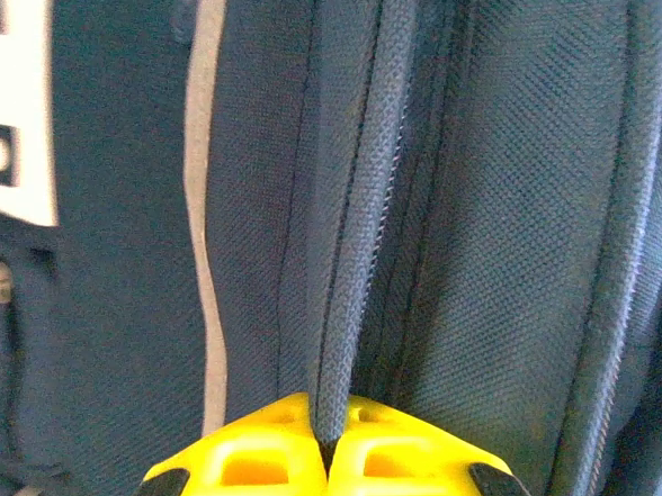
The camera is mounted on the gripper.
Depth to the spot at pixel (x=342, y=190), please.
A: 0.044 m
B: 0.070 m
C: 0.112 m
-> B
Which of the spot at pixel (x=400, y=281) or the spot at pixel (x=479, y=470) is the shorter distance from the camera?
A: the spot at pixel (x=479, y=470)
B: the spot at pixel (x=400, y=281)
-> A
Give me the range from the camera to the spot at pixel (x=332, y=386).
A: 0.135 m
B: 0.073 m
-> B
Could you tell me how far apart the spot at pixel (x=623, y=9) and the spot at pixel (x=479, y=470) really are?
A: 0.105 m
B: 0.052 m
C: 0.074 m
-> C
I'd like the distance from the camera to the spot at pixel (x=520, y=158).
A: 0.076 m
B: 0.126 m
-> A
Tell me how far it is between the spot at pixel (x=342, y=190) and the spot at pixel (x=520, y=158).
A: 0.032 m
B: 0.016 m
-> A
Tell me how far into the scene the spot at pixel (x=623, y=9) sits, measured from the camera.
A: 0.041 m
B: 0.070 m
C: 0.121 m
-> B
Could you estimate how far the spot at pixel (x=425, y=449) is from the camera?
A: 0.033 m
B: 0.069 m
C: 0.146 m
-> B
